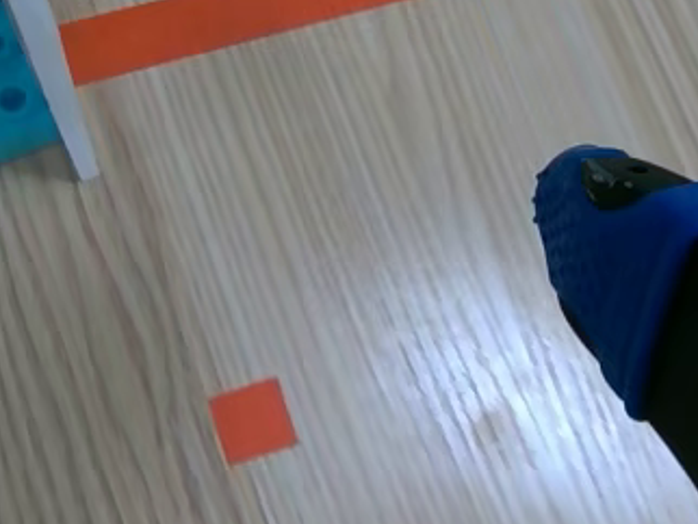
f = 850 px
Operator: How far off is the small red square at 252,418 from whoever took this picture?
Robot: about 0.236 m
Operator: Give me the width of the small red square at 252,418, please.
Robot: about 0.020 m
